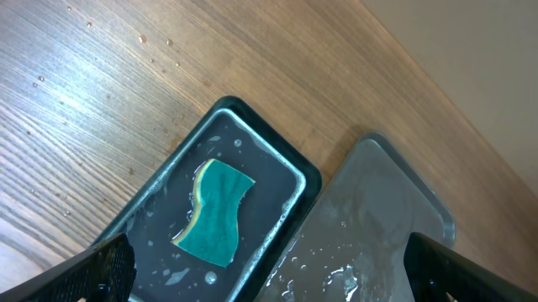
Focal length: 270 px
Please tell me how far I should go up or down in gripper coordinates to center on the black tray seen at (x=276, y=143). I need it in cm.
9.2 cm down
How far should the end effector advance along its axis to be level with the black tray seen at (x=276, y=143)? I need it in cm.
29.1 cm
